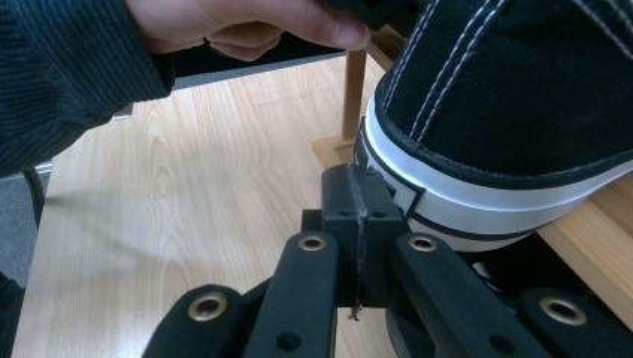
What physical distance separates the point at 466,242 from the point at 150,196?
0.335m

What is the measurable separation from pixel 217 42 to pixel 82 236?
27.2cm

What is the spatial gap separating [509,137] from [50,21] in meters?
0.188

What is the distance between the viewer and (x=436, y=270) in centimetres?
6.5

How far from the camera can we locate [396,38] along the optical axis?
189mm

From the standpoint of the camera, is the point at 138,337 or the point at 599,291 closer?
the point at 599,291

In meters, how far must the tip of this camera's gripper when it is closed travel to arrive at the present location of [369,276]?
0.033

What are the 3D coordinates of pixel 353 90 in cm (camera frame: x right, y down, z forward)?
(4.0, -9.4, 34.1)

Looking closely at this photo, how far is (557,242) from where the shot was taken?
114 millimetres

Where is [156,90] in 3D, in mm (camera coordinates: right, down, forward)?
(-85, -48, 172)

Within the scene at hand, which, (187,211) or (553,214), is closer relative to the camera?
(553,214)

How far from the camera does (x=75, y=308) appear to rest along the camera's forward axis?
0.918 feet

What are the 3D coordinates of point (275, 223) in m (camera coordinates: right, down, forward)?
(-0.041, 0.045, 0.335)

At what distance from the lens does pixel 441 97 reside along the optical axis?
0.107m

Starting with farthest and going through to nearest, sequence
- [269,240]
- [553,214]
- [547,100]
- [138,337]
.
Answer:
[269,240]
[138,337]
[553,214]
[547,100]

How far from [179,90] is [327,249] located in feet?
1.549

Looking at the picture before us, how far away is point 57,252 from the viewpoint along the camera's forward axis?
0.312 m

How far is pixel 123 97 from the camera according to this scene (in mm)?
171

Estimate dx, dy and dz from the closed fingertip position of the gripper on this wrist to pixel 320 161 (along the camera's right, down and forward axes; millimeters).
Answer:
(-3, -29, 273)

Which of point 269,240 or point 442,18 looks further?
point 269,240

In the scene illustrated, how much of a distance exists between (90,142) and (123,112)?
0.202 feet

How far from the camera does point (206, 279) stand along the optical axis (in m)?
0.296

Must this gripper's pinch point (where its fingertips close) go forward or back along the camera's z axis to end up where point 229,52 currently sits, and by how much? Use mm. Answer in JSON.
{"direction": "forward", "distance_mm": 65}

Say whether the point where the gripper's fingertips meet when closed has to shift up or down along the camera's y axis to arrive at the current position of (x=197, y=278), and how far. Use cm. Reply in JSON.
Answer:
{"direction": "down", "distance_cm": 8.3}

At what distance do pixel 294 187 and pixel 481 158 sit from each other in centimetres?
26.8

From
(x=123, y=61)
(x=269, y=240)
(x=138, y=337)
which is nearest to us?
(x=123, y=61)

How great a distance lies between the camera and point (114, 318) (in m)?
0.274
